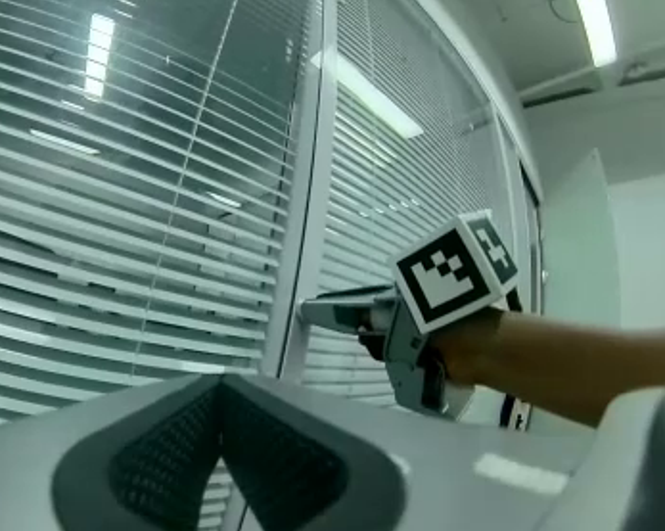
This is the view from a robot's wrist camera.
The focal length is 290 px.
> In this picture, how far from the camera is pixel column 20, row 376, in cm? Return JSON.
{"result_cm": 14.6}
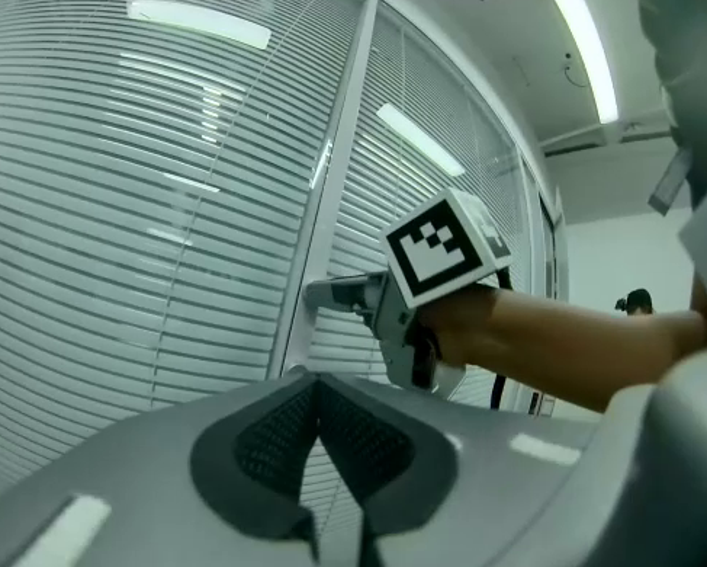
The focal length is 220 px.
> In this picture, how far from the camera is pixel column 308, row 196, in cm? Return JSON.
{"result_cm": 31.5}
